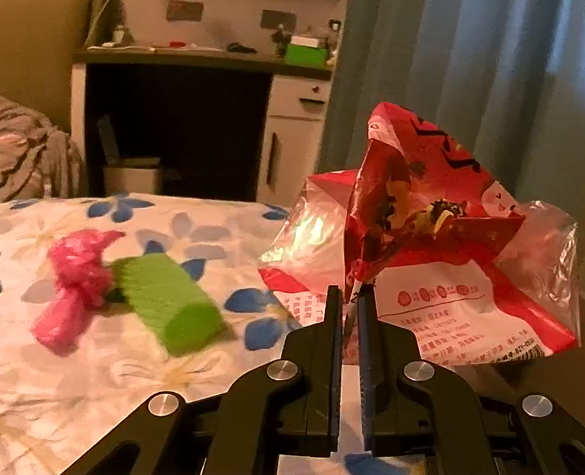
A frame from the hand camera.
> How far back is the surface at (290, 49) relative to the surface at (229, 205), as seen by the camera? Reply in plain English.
Roughly 3.3 feet.
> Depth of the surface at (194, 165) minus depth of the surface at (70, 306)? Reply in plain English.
It's 4.3 feet deeper.
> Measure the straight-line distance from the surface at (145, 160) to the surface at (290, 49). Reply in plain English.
Somewhere around 2.5 feet.
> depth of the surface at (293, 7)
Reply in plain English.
5.3 feet or so.
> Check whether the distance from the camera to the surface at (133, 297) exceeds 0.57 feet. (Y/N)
Y.
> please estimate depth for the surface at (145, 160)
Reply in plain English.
Roughly 5.0 feet from the viewpoint.
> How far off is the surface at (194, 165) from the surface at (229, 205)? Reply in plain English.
About 3.8 feet apart.
